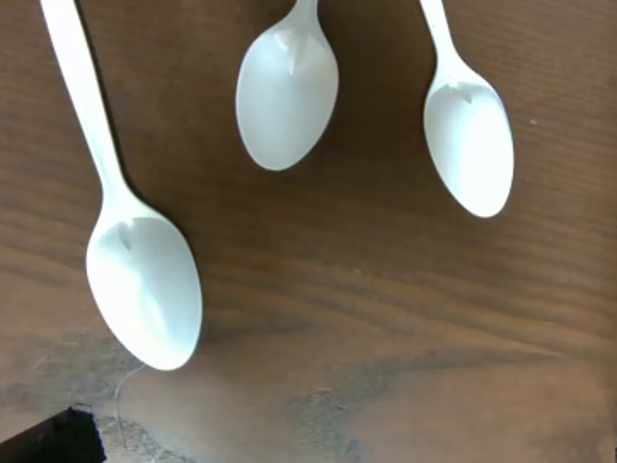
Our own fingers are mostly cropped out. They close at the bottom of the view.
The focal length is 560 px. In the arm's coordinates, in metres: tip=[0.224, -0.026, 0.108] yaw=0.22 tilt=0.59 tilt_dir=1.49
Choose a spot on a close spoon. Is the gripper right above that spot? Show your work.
Close spoon: at (138, 262)
Where the gripper would land: (289, 364)
Gap right in the image ≈ -0.055 m
Gap up in the image ≈ 0.037 m
Image right, in the arm's axes = (cos(yaw), sin(yaw)) = (cos(0.22), sin(0.22)) = (0.976, 0.218)
Image up, in the arm's axes = (-sin(yaw), cos(yaw)) = (-0.218, 0.976)
Move = gap right × image right + gap up × image up = -0.055 × (0.976, 0.218) + 0.037 × (-0.218, 0.976) = (-0.062, 0.024) m
Goal = tip + move = (0.224, -0.026) + (-0.062, 0.024) = (0.162, -0.002) m
Length of the move = √((-0.062)² + 0.024²) = 0.066 m
Lined up (within 0.02 m)? 0.066 ≥ 0.02, so no
